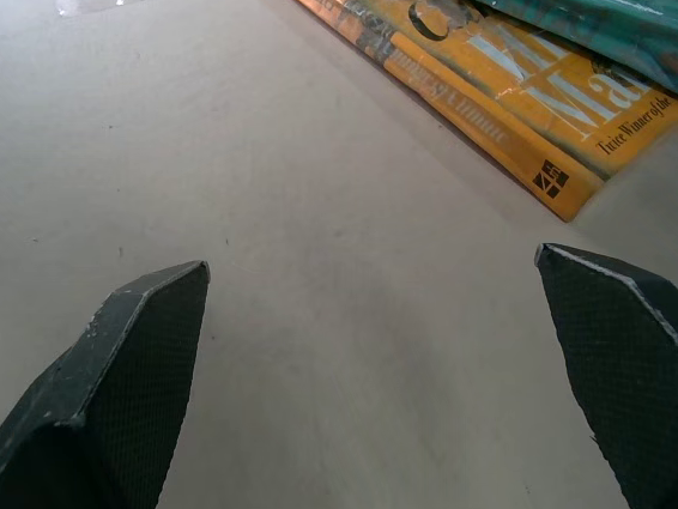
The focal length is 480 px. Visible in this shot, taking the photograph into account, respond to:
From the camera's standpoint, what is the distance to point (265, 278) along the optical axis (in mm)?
166

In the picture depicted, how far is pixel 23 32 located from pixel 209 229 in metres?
0.159

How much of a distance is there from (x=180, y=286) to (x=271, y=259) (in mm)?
86

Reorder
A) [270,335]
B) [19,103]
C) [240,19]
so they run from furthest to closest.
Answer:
[240,19], [19,103], [270,335]

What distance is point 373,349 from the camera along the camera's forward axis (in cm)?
15.6

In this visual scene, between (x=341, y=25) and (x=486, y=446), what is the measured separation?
0.214 metres

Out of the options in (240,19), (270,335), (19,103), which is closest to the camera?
(270,335)

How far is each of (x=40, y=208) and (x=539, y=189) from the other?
0.644 feet

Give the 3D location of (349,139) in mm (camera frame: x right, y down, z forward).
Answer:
(5, -52, 214)

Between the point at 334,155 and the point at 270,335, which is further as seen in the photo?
the point at 334,155

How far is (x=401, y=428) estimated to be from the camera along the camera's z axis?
14.3 cm

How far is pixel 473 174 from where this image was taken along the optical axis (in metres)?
0.214

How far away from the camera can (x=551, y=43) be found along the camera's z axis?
22.9 cm

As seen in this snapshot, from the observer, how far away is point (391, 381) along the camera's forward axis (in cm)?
15.1

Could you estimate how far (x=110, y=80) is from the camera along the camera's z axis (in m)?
0.216

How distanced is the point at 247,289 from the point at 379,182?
0.076 meters

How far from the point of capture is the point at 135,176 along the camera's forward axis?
0.605ft

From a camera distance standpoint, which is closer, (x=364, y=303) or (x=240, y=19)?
(x=364, y=303)

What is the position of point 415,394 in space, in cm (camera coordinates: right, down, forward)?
(2.4, 4.4, 14.9)

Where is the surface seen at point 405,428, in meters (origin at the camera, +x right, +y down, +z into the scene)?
(0.020, 0.052, 0.143)

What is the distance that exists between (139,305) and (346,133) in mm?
163

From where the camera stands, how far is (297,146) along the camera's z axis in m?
0.207

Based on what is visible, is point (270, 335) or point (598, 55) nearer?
point (270, 335)
